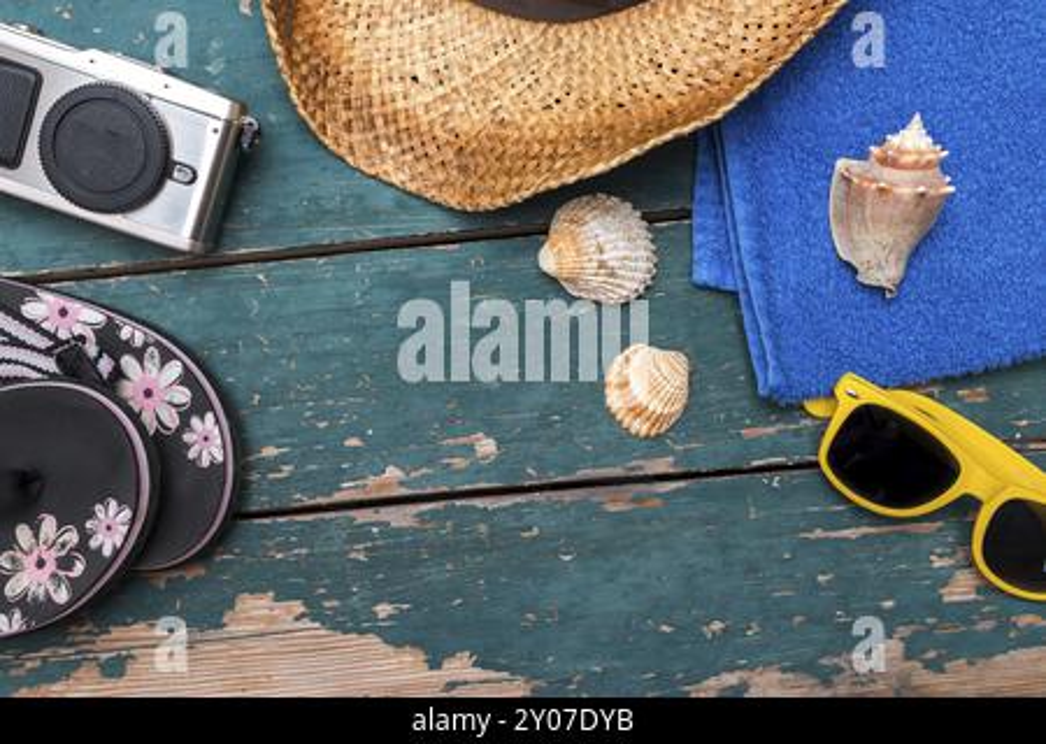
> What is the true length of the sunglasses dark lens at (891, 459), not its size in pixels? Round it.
2 inches
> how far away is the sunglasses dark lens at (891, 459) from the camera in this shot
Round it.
27 inches
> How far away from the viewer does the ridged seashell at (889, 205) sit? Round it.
26 inches
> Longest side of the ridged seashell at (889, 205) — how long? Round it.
3 inches
